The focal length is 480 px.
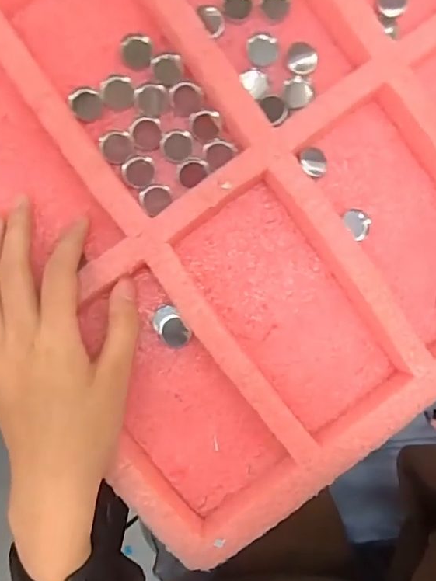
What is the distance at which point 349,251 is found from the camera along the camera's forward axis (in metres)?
0.268

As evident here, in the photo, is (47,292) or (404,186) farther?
(404,186)

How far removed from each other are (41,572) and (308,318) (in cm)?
19.7

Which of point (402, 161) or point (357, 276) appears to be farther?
point (402, 161)

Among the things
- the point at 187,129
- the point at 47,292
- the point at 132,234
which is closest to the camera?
the point at 47,292

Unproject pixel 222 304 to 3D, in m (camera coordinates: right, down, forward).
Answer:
(0.003, 0.009, 0.275)

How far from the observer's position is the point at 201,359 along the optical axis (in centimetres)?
27.1

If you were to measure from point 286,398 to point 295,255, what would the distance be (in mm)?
84

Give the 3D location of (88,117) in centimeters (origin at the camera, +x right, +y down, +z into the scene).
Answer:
(-7.2, -9.5, 27.9)

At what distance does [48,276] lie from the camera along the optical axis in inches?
9.28

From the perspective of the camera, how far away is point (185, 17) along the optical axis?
10.79 inches

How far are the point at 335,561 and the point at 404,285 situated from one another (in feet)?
0.666

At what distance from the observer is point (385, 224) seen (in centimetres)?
29.1

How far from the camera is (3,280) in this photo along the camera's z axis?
23.7 centimetres

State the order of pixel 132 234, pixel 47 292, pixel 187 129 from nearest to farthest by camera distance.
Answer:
pixel 47 292 → pixel 132 234 → pixel 187 129

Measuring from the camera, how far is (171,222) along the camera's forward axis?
0.262 m

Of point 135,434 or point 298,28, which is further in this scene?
point 298,28

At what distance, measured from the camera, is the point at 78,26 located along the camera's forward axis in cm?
28.9

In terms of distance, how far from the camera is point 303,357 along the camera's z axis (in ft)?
0.913

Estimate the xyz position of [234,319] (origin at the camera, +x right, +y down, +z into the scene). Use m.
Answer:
(0.009, 0.018, 0.274)

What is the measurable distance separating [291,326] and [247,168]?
0.298ft

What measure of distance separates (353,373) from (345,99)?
154 millimetres

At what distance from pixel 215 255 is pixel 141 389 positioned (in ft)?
0.288
